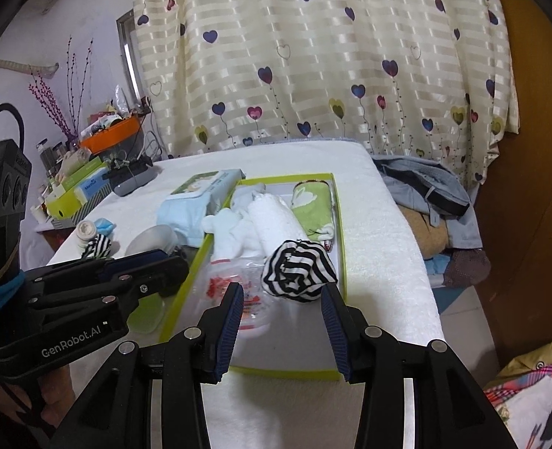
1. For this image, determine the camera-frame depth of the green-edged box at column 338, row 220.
0.248 metres
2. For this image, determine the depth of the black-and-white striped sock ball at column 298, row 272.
0.181 metres
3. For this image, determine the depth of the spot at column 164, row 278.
0.128 metres
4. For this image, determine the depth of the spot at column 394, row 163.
0.615 metres
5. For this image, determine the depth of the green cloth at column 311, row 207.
0.267 metres
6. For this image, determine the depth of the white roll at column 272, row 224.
0.236 metres
